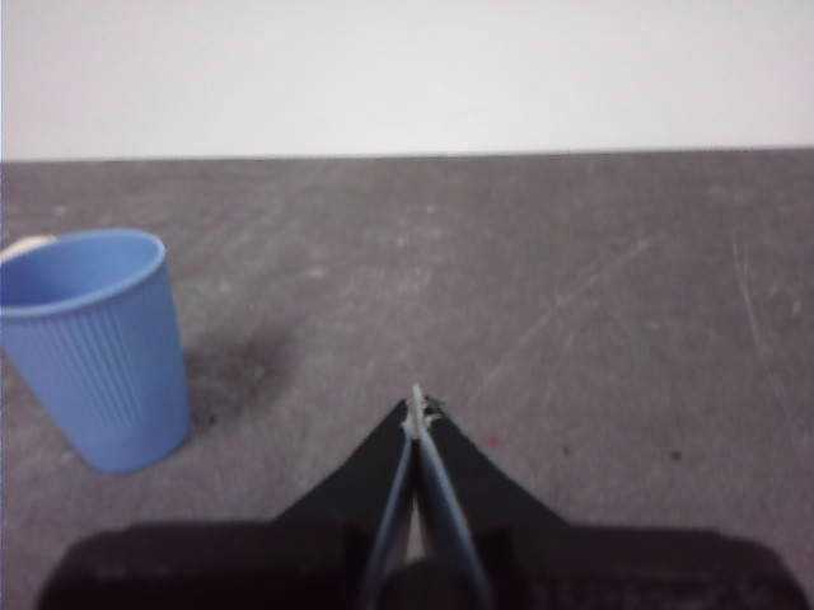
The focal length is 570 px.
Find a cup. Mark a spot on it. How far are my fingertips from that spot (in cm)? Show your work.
Where the fingertips would meet: pixel (416, 413), depth ≈ 13.4 cm
Cup: pixel (89, 331), depth ≈ 24.6 cm
Ahead = object depth - fingertip depth = 24.6 - 13.4 = 11.2 cm
Right of the fingertips ≈ -14.0 cm
Down from the fingertips ≈ -1.4 cm
Distance = √(ahead² + right² + down²) = √(11.2² + (-14.0)² + (-1.4)²) = 18.0 cm
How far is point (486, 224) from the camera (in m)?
0.54
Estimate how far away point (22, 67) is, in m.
0.74
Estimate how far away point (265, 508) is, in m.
0.27
